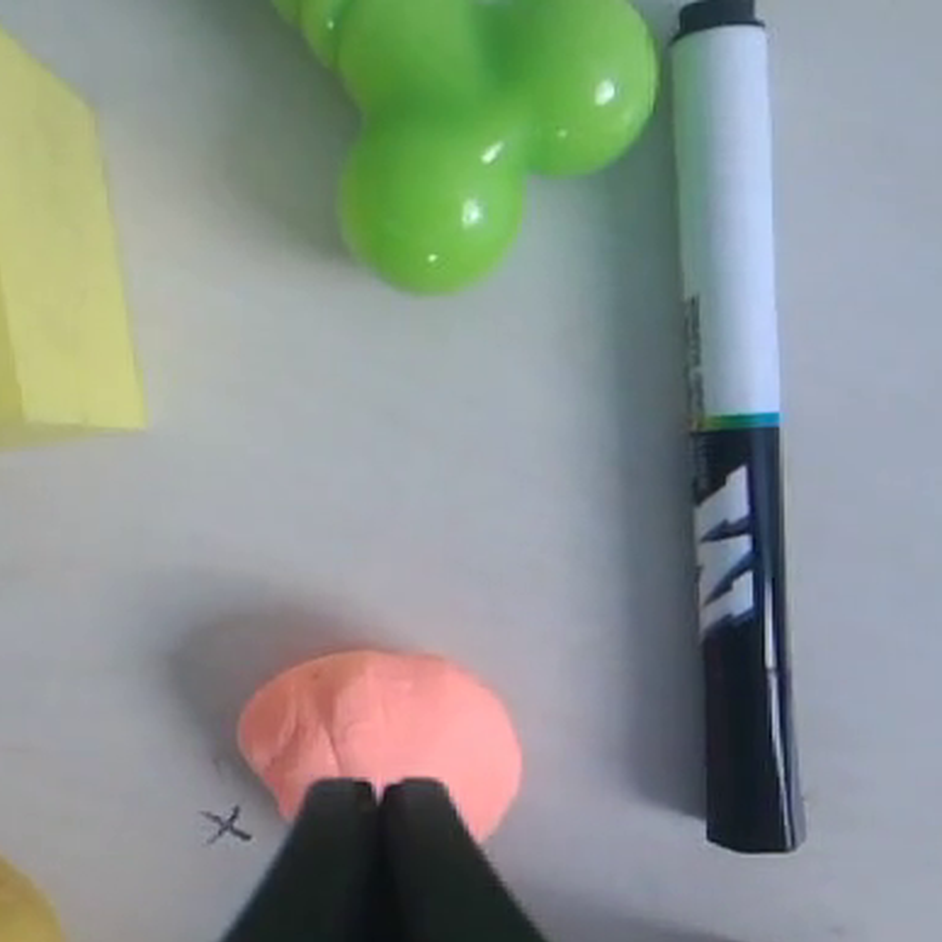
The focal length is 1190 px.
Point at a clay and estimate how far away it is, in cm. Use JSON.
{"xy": [382, 722], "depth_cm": 20.5}
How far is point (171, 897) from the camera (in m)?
0.24
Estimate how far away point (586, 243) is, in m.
0.22
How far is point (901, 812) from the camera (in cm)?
22.2
